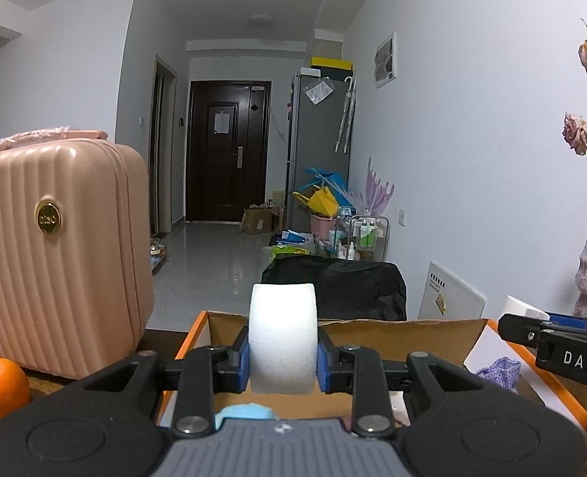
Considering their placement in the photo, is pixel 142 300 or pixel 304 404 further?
pixel 142 300

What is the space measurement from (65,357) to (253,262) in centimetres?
273.2

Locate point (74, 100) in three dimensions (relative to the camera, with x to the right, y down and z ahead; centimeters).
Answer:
(-178.8, -118.3, 190.9)

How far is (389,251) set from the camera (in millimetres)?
1805

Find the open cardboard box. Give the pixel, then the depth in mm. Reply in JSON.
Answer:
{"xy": [403, 333], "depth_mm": 303}

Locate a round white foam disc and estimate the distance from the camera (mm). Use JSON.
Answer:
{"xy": [282, 336], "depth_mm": 124}

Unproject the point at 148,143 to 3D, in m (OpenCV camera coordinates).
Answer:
(-1.488, -1.003, 2.877)

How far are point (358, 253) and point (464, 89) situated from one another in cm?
110.7

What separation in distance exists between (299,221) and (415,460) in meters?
2.812

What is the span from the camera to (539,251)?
682 mm

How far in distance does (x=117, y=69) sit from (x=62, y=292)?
251.9cm

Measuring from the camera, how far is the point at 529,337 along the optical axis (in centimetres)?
14.4

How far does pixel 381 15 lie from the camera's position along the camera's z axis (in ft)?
5.939

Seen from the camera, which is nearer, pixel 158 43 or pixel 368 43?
pixel 368 43

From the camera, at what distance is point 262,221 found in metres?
4.000

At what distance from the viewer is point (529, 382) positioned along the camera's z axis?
0.210 metres

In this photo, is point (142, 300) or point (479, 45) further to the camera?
point (479, 45)

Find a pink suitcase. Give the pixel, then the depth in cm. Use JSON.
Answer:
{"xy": [45, 262], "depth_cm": 19.5}

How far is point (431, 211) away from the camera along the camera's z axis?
1.342 metres

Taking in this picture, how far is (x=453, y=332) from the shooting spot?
30.7 centimetres

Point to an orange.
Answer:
(1,382)
